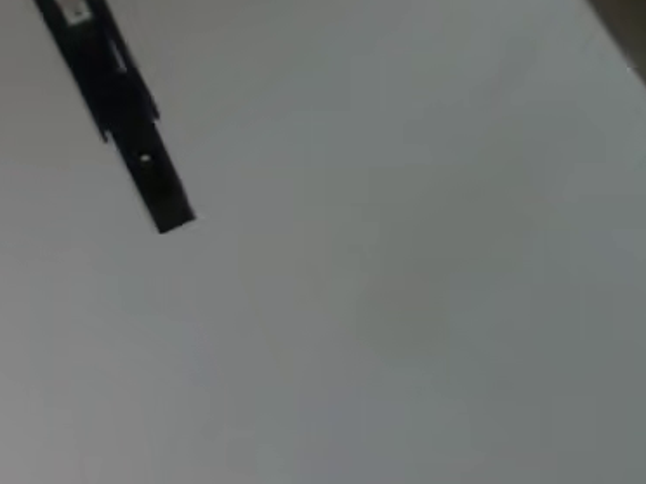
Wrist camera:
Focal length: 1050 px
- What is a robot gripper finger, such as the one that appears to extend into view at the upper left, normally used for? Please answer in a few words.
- Gripping and holding objects
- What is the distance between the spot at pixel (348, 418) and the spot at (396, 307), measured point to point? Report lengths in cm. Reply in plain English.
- distance from the spot at pixel (348, 418) to the spot at (396, 307) is roughly 7 centimetres
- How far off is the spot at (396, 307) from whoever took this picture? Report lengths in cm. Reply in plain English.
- Relative to the camera, the spot at (396, 307) sits at a depth of 57 centimetres.
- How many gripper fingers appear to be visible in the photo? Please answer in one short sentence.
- There appears to be one gripper finger visible.
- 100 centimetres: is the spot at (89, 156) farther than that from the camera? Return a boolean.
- false
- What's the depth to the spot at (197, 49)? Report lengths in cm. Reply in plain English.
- The camera sees the spot at (197, 49) at a depth of 62 centimetres.
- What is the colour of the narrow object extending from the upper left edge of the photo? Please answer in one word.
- Black
